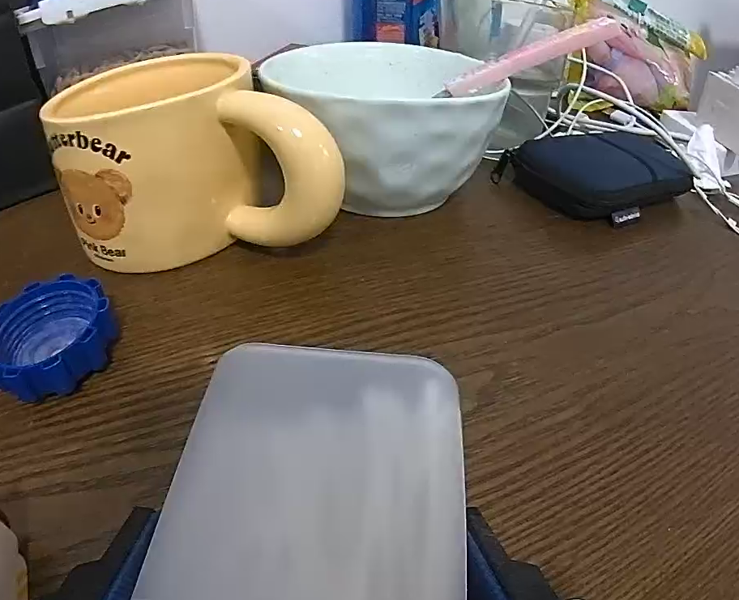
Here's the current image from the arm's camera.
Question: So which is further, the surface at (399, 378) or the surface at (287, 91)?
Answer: The surface at (287, 91) is more distant.

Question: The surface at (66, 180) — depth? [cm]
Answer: That's 17.7cm.

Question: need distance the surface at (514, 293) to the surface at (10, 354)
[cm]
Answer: It's about 19.9cm.

